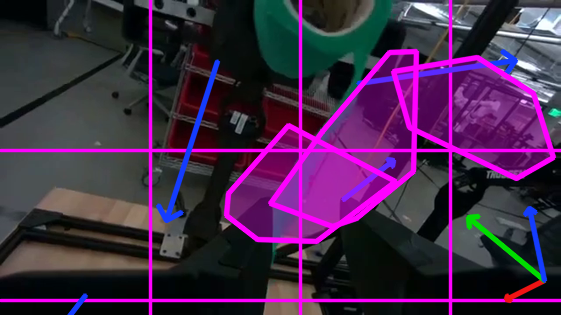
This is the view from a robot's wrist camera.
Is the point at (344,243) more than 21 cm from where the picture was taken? nope
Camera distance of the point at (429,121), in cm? about 60.7 cm
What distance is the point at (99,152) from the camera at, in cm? about 216.3 cm
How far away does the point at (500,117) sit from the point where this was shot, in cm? about 455.6 cm
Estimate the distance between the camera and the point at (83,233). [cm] about 67.6 cm
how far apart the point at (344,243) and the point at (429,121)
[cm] about 59.6 cm
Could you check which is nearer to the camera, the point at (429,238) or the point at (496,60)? the point at (429,238)
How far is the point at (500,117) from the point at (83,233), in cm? about 566.0 cm
